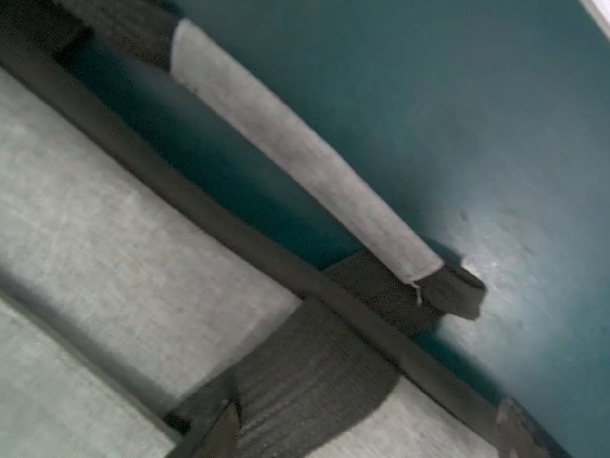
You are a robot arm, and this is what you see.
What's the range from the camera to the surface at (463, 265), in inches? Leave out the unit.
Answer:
4.6
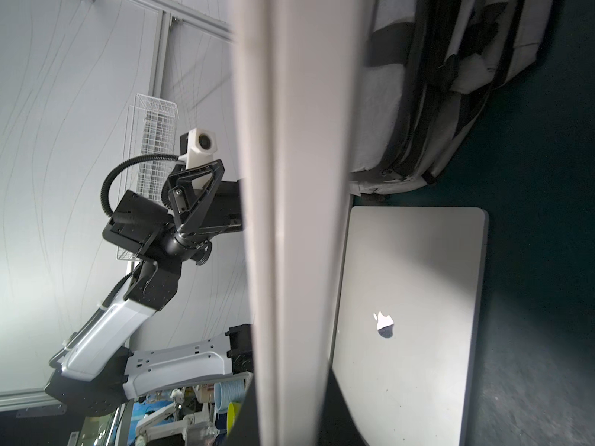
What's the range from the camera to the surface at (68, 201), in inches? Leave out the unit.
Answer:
24.5
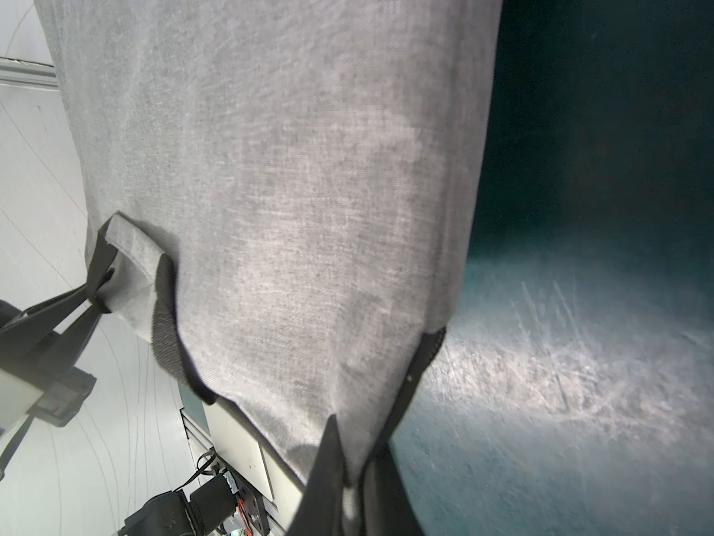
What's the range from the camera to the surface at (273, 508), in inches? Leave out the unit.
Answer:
15.8
